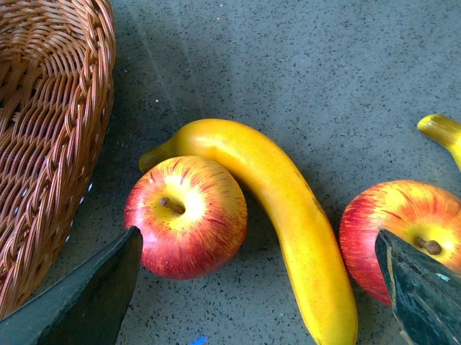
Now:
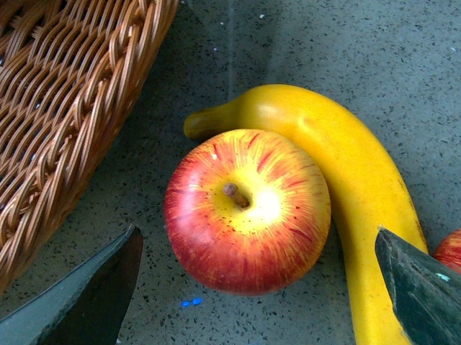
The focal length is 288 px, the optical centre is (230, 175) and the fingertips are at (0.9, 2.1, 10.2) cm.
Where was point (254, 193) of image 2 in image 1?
[184, 201]
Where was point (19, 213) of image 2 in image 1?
[17, 246]
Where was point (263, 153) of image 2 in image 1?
[183, 171]
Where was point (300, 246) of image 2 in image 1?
[217, 230]
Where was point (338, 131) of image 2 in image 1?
[245, 145]
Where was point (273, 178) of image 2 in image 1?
[191, 187]
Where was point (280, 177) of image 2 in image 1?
[196, 185]
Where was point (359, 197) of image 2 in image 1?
[268, 189]
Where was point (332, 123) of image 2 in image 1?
[240, 140]
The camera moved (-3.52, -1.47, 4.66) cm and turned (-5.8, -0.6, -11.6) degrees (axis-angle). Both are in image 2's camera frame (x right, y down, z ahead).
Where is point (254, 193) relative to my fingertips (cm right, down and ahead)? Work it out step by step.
In image 1: (184, 201)
Lens distortion: small
Without the rotation = (184, 201) rotated by (5.8, 0.6, 11.6) degrees = (186, 163)
Shift in x = 186 - 254 = -68 px
Pixels from centre = 186 - 230 = -44 px
Depth = (focal length · move right - pixels from centre · move ahead) / shift = (288 · (-3.52) - (-44) · 4.66) / (-68) = (-1013.76 - (-205.04)) / (-68) = -808.72 / (-68) = 11.9 cm
Right of the camera = (x - centre x) · depth / focal length = (254 - 230) · 11.9 / 288 = 1.0 cm
Down from the camera = (y - centre y) · depth / focal length = (193 - 175) · 11.9 / 288 = 0.7 cm
Offset = (right, down, depth) - fingertips = (1.0, 0.7, 11.9) - (0.9, 2.1, 10.2) = (0.1, -1.4, 1.7) cm
Between the fingers? no
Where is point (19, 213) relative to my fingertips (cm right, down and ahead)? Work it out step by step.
In image 1: (17, 246)
Lens distortion: small
Without the rotation = (17, 246) rotated by (5.8, 0.6, 11.6) degrees = (17, 173)
Shift in y = 173 - 213 = -40 px
Pixels from centre = 173 - 175 = -2 px
Depth = (focal length · move down - pixels from centre · move ahead) / shift = (288 · (-1.47) - (-2) · 4.66) / (-40) = (-423.36 - (-9.32)) / (-40) = -414.04 / (-40) = 10.4 cm
Right of the camera = (x - centre x) · depth / focal length = (19 - 230) · 10.4 / 288 = -7.6 cm
Down from the camera = (y - centre y) · depth / focal length = (213 - 175) · 10.4 / 288 = 1.4 cm
Offset = (right, down, depth) - fingertips = (-7.6, 1.4, 10.4) - (0.9, 2.1, 10.2) = (-8.5, -0.7, 0.2) cm
Between the fingers? no
